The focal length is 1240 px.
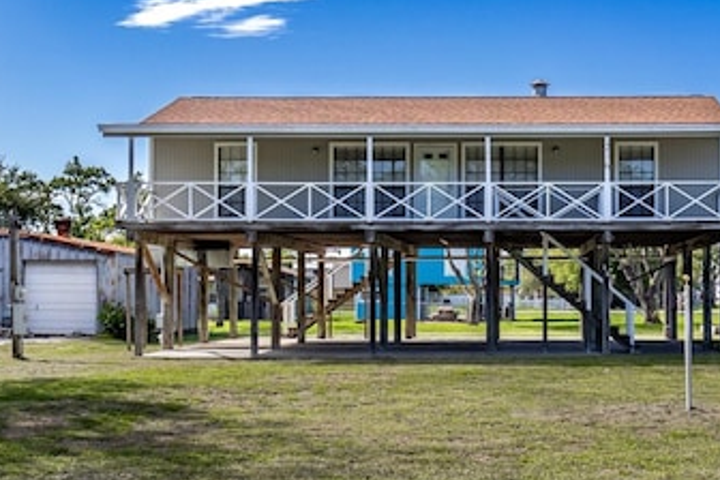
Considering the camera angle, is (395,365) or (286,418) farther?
(395,365)

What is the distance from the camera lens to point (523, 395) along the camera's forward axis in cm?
1660

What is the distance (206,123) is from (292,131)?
188 cm

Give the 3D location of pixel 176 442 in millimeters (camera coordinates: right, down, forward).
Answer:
(-1822, 2023, 12683)

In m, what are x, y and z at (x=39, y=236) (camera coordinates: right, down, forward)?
(-8.90, -0.11, 35.43)

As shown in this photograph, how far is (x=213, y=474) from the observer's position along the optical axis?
1089 cm

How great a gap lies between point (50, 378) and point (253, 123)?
779cm

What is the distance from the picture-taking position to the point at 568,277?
190 feet

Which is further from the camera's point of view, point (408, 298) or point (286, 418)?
point (408, 298)

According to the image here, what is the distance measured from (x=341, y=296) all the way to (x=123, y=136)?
6454 millimetres

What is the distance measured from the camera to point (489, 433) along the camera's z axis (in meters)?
12.9

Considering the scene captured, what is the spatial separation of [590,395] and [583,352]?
8.48 meters

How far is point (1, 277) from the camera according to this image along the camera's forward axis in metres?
36.0

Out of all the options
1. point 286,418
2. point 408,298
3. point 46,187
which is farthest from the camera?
point 46,187

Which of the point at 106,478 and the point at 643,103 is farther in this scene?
the point at 643,103

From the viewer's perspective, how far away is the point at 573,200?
974 inches

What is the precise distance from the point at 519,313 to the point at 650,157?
4094 centimetres

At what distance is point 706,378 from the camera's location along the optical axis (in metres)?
18.6

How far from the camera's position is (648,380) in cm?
1846

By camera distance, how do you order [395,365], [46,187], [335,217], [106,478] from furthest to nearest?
[46,187], [335,217], [395,365], [106,478]

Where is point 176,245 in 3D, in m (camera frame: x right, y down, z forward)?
(-4.10, 0.11, 28.36)

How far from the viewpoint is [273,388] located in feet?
57.9

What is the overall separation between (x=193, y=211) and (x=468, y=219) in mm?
5770
